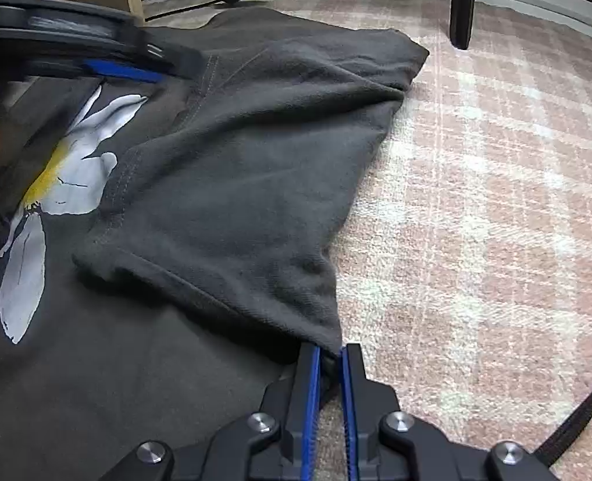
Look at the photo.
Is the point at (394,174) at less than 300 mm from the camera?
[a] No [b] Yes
b

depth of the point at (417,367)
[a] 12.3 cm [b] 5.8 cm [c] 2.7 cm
a

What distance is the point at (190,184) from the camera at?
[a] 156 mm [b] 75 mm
a

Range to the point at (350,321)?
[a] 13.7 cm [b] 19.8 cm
a

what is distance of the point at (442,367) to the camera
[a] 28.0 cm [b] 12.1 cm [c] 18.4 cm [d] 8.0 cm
b

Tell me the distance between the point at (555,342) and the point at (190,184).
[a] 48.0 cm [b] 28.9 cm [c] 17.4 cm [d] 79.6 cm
c

